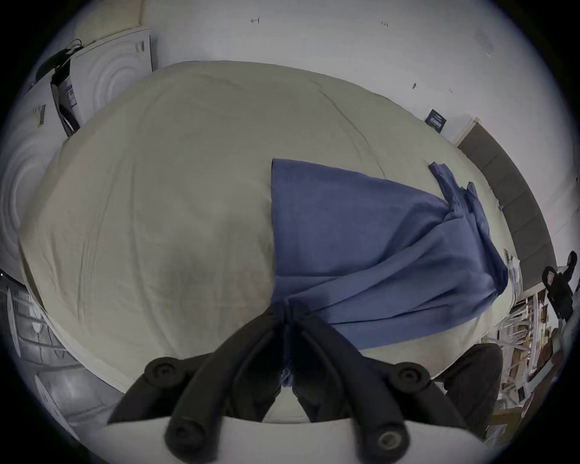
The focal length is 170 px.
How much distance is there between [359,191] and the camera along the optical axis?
18.3 centimetres

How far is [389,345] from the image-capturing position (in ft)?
0.427

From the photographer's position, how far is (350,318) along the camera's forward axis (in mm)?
129

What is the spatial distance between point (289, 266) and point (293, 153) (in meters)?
0.149

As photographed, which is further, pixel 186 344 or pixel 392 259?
pixel 392 259

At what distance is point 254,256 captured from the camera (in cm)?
14.0

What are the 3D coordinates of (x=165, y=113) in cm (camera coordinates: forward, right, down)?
(21.6, -23.9, -22.9)

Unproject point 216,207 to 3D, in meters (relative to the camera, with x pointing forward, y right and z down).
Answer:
(0.152, -0.071, -0.025)

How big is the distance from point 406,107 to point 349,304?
4.148 feet

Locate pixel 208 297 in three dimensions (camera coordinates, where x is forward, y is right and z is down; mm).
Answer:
(117, -63, 50)

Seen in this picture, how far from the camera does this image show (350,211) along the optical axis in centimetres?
17.0

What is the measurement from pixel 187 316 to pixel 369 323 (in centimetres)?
15.4

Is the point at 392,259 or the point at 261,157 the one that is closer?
the point at 392,259

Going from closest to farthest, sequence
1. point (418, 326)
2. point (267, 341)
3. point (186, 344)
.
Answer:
1. point (267, 341)
2. point (186, 344)
3. point (418, 326)

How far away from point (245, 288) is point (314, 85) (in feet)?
2.001

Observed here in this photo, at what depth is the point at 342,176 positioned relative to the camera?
0.186m

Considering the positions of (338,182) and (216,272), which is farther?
(338,182)

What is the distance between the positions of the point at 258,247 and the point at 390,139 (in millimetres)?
390

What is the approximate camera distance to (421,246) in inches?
6.26

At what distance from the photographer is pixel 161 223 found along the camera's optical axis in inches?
5.24

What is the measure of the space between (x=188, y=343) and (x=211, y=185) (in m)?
0.148

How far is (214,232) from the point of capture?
14.1cm

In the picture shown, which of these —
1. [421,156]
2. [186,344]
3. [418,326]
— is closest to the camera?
[186,344]
